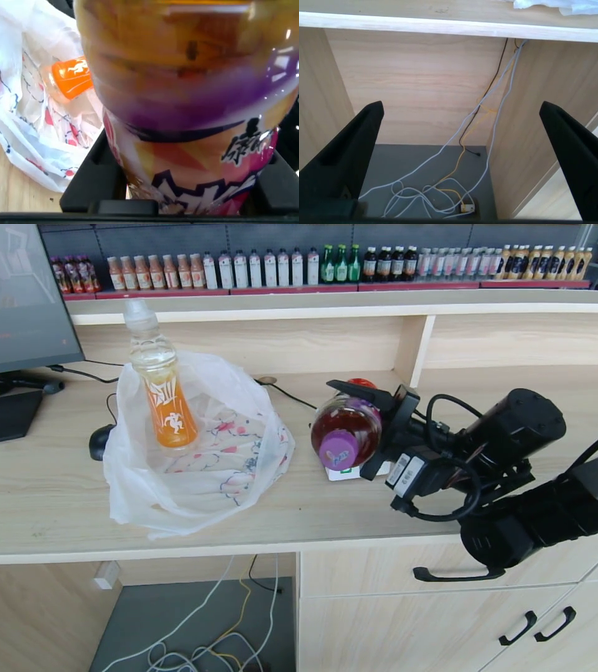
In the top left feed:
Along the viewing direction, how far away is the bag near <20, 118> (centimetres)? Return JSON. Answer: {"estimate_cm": 21.5}
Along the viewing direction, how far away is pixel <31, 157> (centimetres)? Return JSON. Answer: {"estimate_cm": 20.1}
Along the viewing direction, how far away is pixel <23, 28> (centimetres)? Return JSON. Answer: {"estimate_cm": 29.7}
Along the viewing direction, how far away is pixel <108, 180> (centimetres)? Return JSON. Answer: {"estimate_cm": 7.4}
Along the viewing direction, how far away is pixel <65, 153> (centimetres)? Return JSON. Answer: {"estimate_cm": 25.2}
